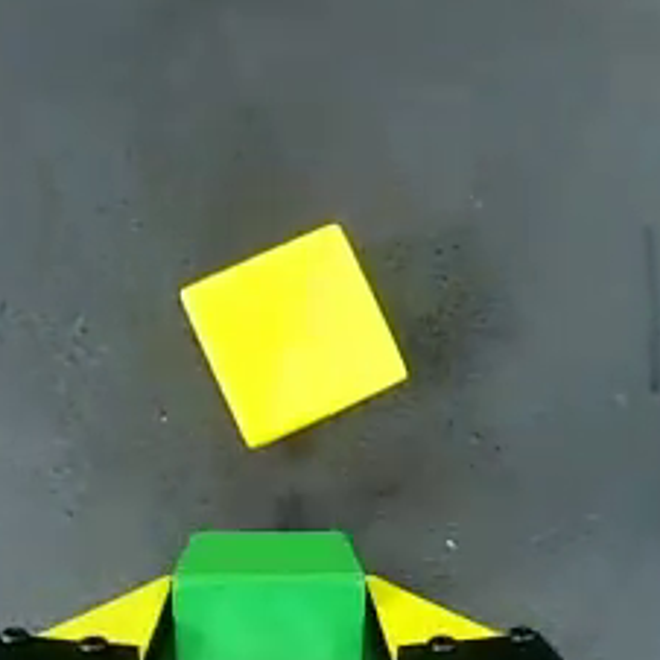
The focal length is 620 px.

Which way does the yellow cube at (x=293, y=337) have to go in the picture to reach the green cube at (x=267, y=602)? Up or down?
down
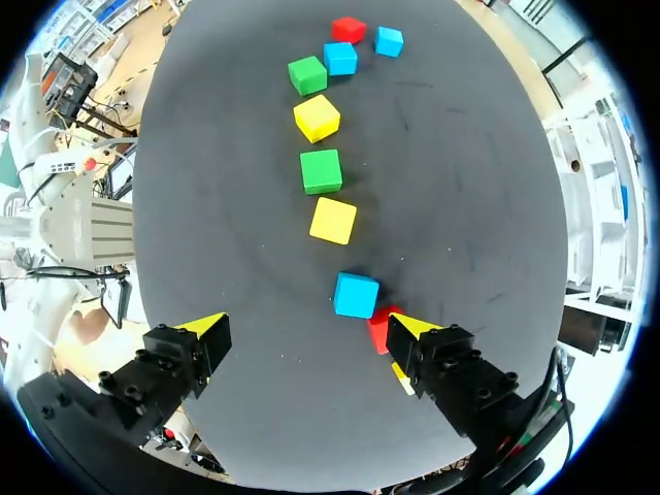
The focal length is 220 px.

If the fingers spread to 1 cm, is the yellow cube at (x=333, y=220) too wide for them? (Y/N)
Y
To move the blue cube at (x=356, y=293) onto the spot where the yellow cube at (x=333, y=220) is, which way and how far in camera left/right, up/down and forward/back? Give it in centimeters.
2 cm left, 5 cm up and 0 cm back
